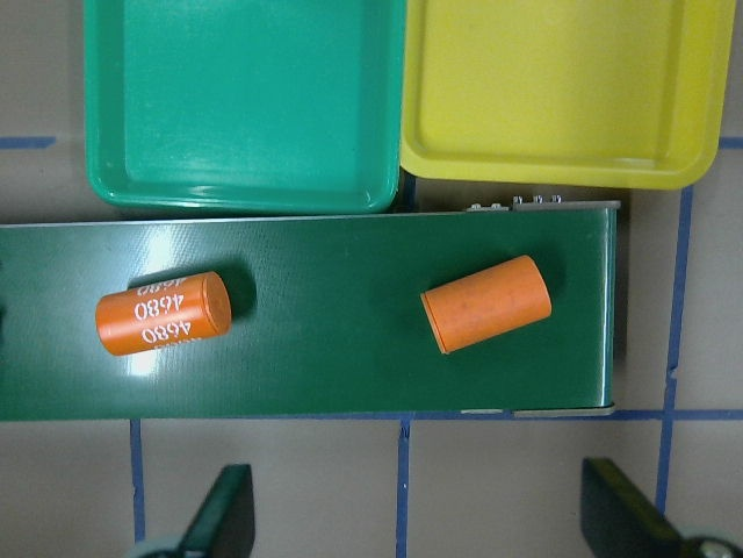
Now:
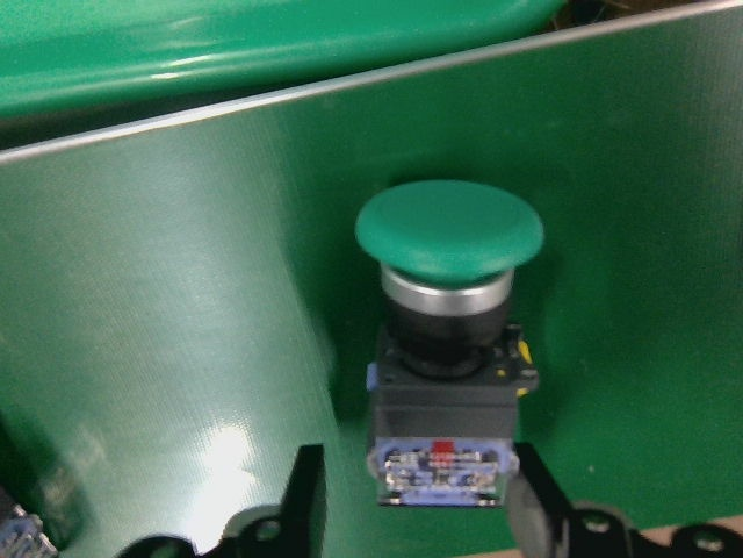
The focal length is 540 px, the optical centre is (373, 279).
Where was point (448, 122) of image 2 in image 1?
[337, 234]
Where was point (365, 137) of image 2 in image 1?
[310, 234]
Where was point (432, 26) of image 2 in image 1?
[343, 206]
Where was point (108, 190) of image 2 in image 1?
[224, 237]
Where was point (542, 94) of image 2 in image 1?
[366, 230]
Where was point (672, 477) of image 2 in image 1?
[410, 385]
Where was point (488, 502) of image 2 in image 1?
on the gripper
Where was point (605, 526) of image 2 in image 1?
on the gripper
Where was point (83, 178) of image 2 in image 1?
[217, 232]
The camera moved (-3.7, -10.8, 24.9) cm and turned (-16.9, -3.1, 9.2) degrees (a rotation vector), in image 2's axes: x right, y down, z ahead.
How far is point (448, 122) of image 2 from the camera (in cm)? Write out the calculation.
Match in image 1: (337, 234)
Lens distortion: small
Corrected for the turn = (337, 234) rotated by (16.9, 3.1, -9.2) degrees = (344, 70)
Disparity in x = 344 - 448 = -104 px
Pixels from centre = 344 - 373 = -29 px
Depth = (focal length * move right - pixels from centre * move ahead) / disparity = (540 * (-3.7) - (-29) * 24.9) / (-104) = (-1998 - (-722.1)) / (-104) = -1275.9 / (-104) = 12.3 cm
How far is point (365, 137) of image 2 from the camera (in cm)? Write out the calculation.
Match in image 1: (310, 234)
Lens distortion: small
Corrected for the turn = (310, 234) rotated by (16.9, 3.1, -9.2) degrees = (316, 75)
Disparity in y = 75 - 137 = -62 px
Pixels from centre = 75 - 279 = -204 px
Depth = (focal length * move down - pixels from centre * move ahead) / disparity = (540 * (-10.8) - (-204) * 24.9) / (-62) = (-5832 - (-5079.6)) / (-62) = -752.4 / (-62) = 12.1 cm
